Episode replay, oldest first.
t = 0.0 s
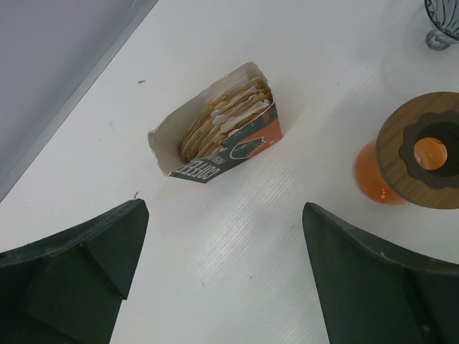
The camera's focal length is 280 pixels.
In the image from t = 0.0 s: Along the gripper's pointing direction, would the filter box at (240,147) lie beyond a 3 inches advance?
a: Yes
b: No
a
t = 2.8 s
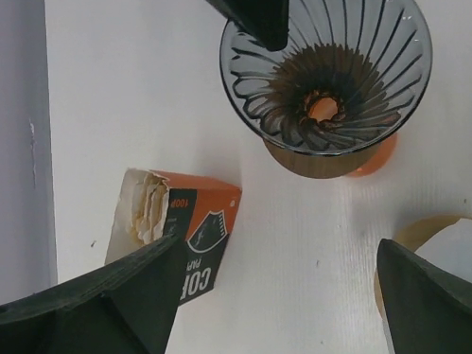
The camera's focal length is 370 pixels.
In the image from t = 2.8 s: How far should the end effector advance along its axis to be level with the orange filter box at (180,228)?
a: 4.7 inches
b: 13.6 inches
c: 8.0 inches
a
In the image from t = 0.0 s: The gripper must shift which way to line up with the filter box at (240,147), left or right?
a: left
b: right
b
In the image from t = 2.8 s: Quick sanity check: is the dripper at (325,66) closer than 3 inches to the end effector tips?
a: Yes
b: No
b
